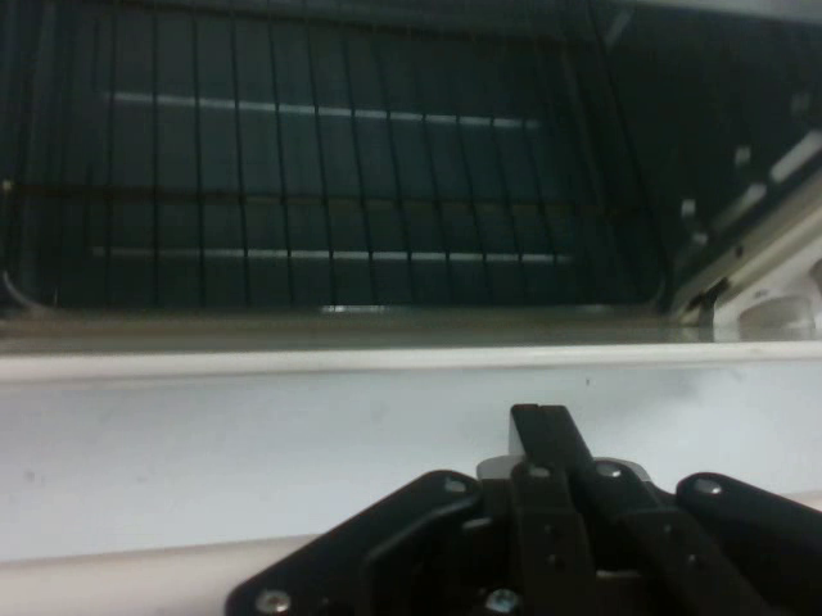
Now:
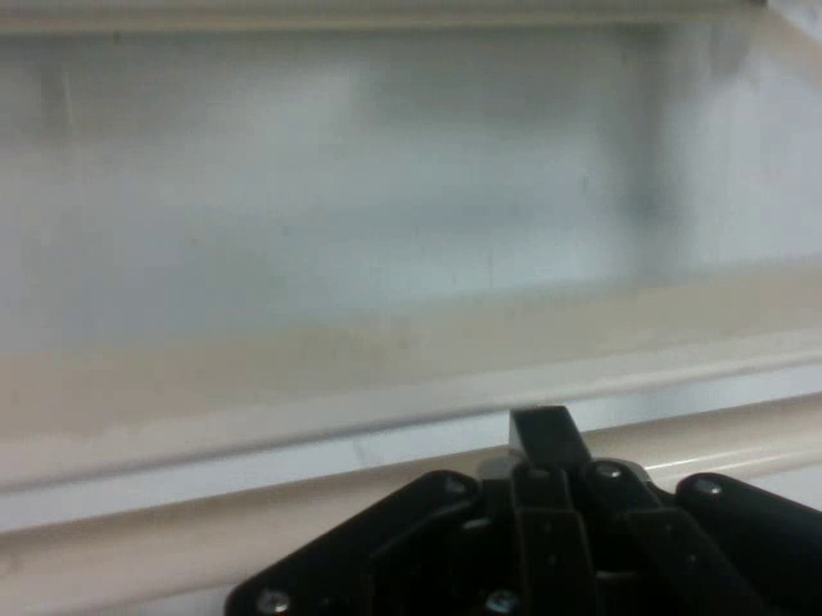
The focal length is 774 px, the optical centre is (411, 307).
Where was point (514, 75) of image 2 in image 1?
[504, 392]
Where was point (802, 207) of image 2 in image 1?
hidden
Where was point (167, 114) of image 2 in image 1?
[204, 432]
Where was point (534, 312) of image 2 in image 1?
out of view
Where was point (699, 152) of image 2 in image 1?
[663, 468]
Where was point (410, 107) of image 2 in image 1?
[412, 422]
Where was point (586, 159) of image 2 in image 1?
hidden
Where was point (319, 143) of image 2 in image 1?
[331, 457]
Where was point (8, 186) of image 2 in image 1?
[62, 502]
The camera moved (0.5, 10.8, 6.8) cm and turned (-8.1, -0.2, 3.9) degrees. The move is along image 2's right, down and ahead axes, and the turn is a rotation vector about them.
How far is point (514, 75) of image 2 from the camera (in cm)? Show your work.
Same point in image 1: (504, 392)
Lens distortion: small
Corrected for the turn = (504, 392) rotated by (8.1, 0.2, -3.9) degrees = (508, 276)
Disparity in y = 276 - 75 = 201 px
Pixels from centre = 276 - 307 = -31 px
Depth = (focal length * move down - pixels from centre * move ahead) / disparity = (774 * 10.8 - (-31) * 6.8) / 201 = (8359.2 - (-210.8)) / 201 = 8570 / 201 = 42.6 cm
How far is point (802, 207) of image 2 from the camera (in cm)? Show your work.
Same point in image 1: hidden, so can't triangulate
Depth by eye ~ 44.0 cm
